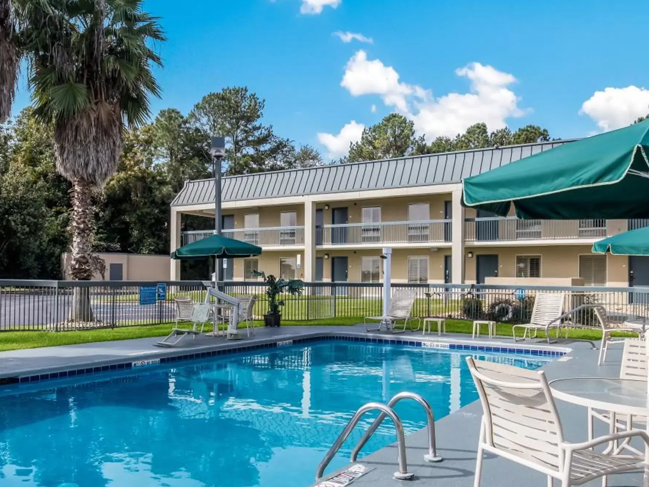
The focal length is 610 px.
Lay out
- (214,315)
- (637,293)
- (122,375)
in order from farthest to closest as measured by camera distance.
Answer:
(637,293) > (214,315) > (122,375)

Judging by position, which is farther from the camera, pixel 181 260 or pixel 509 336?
pixel 181 260

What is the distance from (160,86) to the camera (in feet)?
54.4

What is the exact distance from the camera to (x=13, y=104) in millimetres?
14047

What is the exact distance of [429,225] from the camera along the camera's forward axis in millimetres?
28052

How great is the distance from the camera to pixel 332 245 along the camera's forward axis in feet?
97.1

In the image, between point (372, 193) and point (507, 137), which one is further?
point (507, 137)

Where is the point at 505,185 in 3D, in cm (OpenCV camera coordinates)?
(118, -37, 422)

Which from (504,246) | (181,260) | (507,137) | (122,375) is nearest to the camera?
(122,375)

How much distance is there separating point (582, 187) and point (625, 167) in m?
0.55

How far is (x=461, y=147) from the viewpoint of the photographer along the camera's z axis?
155ft

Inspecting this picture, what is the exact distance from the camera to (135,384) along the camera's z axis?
902 centimetres

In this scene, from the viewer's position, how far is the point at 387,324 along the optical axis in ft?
50.3

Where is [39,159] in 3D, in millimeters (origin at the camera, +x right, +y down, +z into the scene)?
(-17026, -5045, 35205)

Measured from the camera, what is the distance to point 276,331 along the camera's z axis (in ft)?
47.6

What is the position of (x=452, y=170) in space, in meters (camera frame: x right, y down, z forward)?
(5.32, -3.02, 26.75)

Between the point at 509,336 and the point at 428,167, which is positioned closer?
the point at 509,336

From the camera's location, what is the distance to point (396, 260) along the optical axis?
2937cm

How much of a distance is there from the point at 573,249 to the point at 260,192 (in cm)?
1474

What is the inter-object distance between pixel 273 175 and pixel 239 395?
23.9 metres

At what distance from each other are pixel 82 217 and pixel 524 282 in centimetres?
1836

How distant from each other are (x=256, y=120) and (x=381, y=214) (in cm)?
2058

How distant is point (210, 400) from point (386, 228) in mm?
21419
